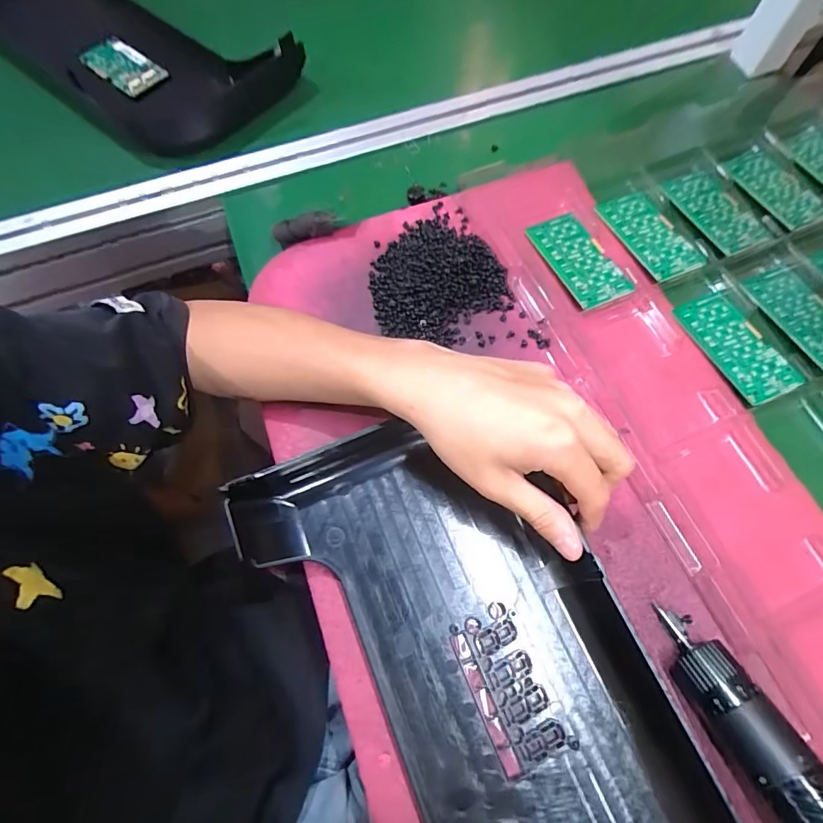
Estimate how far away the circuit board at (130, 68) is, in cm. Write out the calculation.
Endpoints: (91, 47), (153, 88)
True span ≈ 8.3 cm
Apparent span = √((153 − 91)² + (88 − 47)²) = 74 px
Focal length ≈ 460 px
Depth = focal length × true span ÷ apparent span = 460 × 8.3 ÷ 74 = 51.6 cm
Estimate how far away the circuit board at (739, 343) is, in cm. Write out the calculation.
Endpoints: (691, 300), (779, 397)
True span ≈ 10.1 cm
Apparent span = √((779 − 691)² + (397 − 300)²) = 131 px
Depth = focal length × true span ÷ apparent span = 460 × 10.1 ÷ 131 = 35.5 cm
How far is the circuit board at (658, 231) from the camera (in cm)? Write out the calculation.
Endpoints: (610, 198), (684, 274)
True span ≈ 9.2 cm
Apparent span = √((684 − 610)² + (274 − 198)²) = 106 px
Depth = focal length × true span ÷ apparent span = 460 × 9.2 ÷ 106 = 39.9 cm
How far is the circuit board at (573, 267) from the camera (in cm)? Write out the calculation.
Endpoints: (547, 220), (611, 301)
True span ≈ 8.7 cm
Apparent span = √((611 − 547)² + (301 − 220)²) = 103 px
Depth = focal length × true span ÷ apparent span = 460 × 8.7 ÷ 103 = 38.9 cm
